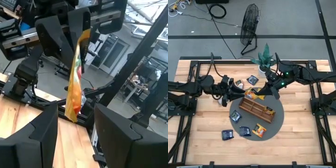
Question: What horizontal-and-vertical displacement aligns the gripper with the yellow sachet at (x=75, y=79)?
Answer: Left by 1 mm, up by 21 mm.

Question: Project the fingertip-to-yellow sachet at (x=75, y=79) vector onto the approach axis: how long is it?
Answer: Approximately 9 mm.

